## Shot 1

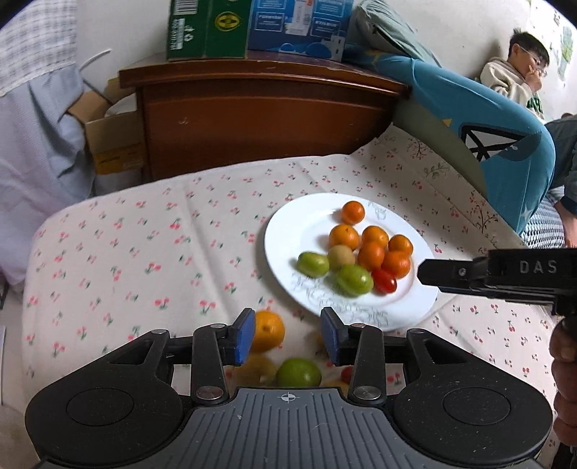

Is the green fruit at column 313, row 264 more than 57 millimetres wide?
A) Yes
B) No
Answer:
B
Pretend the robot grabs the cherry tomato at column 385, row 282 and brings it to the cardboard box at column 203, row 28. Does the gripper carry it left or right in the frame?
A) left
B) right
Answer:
A
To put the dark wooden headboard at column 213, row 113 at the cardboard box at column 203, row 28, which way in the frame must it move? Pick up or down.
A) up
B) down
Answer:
A
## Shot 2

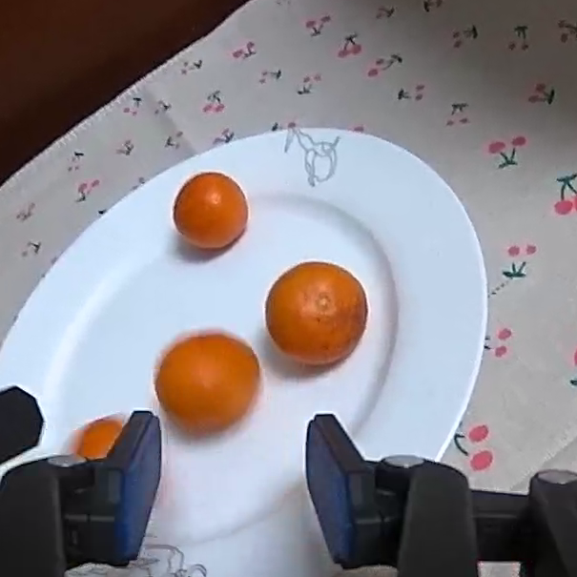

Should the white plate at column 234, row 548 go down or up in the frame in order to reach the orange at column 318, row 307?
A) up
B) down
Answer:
A
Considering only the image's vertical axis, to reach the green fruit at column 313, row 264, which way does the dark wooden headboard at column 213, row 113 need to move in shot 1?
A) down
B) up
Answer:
A
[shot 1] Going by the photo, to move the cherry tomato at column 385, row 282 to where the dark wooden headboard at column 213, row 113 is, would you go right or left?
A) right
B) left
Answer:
B
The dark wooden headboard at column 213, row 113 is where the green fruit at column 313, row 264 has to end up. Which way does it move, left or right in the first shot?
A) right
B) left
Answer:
B
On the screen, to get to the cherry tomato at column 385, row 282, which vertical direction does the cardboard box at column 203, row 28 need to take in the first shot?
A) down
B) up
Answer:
A
